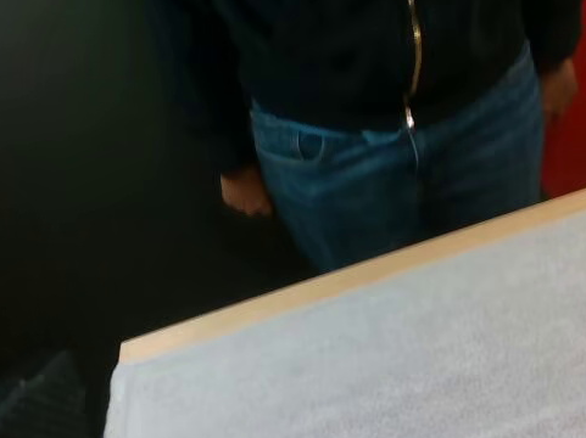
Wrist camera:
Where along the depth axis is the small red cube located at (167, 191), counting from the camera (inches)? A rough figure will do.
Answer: Can't see any small red cube.
Ranking the spot at pixel (74, 236) and the person located at (397, 91) by distance from the camera, which comes out farther?
Answer: The spot at pixel (74, 236).
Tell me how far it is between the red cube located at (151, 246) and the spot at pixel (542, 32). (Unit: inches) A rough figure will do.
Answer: Not in the image.
